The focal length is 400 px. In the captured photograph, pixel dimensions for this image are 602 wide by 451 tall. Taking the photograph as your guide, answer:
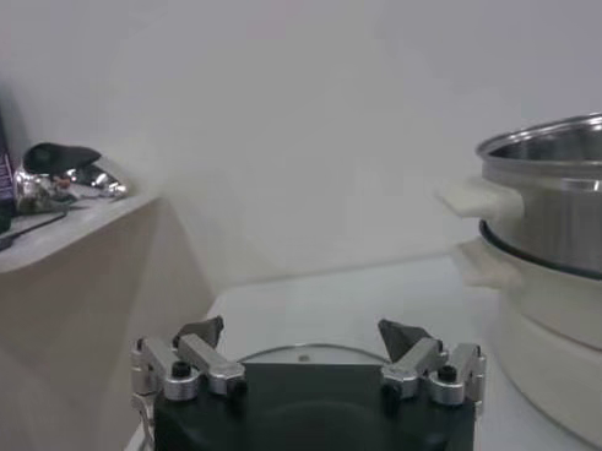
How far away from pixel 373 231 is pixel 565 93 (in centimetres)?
36.2

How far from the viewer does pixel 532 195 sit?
0.28m

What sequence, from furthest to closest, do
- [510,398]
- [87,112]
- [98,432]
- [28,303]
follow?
1. [98,432]
2. [28,303]
3. [87,112]
4. [510,398]

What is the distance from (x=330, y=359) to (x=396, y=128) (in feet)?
1.28

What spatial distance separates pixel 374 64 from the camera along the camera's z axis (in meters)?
0.64

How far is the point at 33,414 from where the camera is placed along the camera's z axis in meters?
0.89

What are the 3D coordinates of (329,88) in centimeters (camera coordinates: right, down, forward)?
(4.5, -22.2, 65.8)

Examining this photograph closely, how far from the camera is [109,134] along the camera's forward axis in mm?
707

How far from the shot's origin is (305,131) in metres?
0.68

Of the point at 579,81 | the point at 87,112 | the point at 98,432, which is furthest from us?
the point at 98,432

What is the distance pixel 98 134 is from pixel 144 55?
0.16 meters

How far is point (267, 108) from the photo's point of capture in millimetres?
674

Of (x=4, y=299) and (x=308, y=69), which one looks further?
(x=4, y=299)

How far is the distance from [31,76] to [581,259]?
83.6 centimetres

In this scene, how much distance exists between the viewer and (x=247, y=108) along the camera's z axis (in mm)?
677

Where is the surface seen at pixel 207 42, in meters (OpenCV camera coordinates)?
(-0.153, -0.300, 0.655)

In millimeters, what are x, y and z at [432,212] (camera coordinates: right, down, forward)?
(223, -22, 695)

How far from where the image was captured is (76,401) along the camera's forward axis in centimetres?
87.0

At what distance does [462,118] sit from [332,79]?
21.8 cm

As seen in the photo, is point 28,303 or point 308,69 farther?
point 28,303

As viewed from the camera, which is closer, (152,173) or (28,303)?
(152,173)

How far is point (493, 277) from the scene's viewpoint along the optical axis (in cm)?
32.6

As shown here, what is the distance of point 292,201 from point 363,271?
17.3 centimetres
